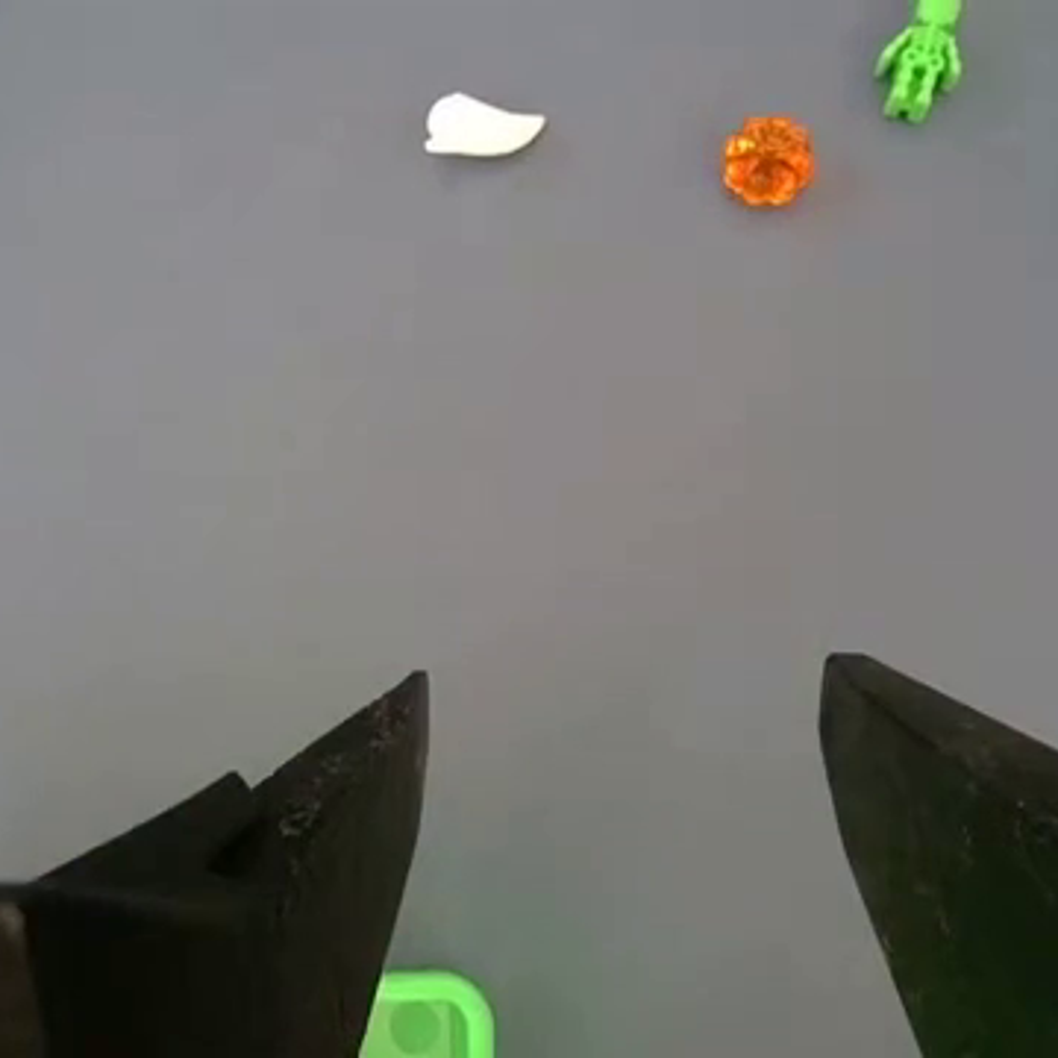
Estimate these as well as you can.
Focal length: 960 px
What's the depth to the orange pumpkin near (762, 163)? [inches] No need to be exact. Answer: 10 in from the camera.
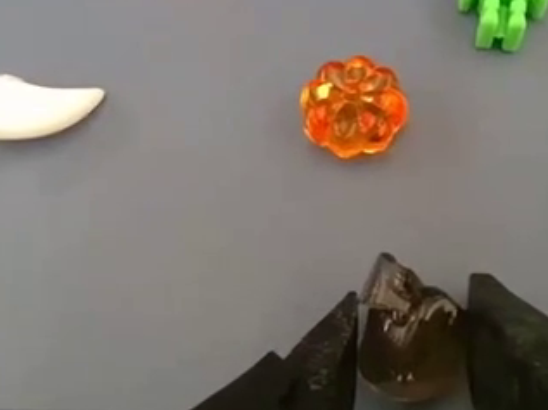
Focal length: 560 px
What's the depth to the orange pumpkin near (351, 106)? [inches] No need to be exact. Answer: 5 in from the camera.
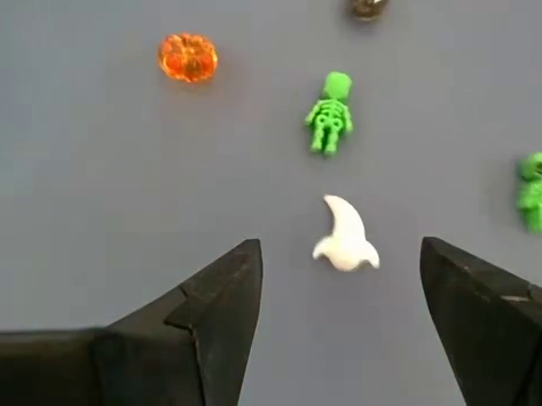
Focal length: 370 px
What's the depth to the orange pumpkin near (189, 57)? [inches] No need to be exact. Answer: 6 in from the camera.
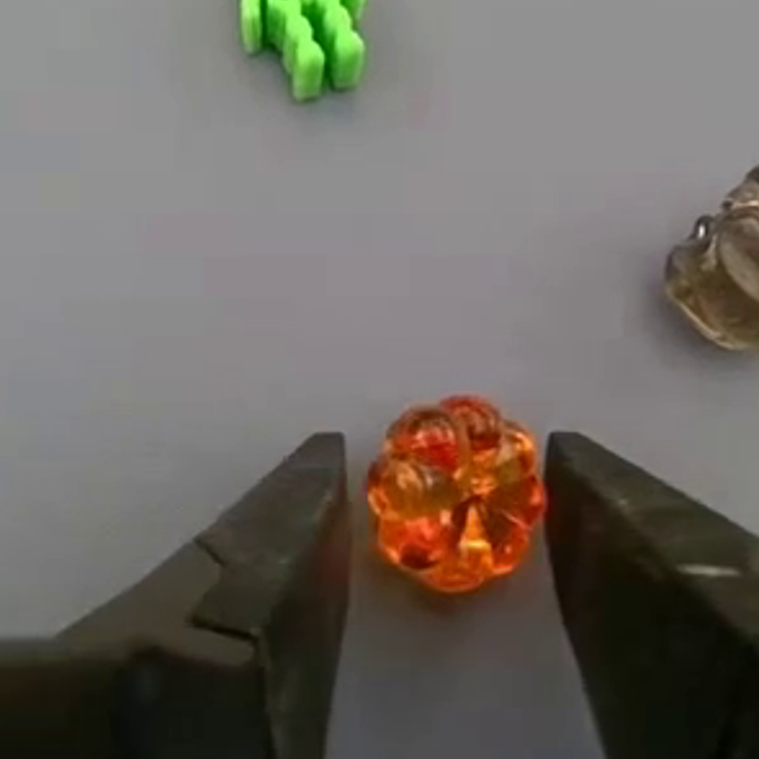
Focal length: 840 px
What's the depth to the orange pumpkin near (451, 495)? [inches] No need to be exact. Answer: 4 in from the camera.
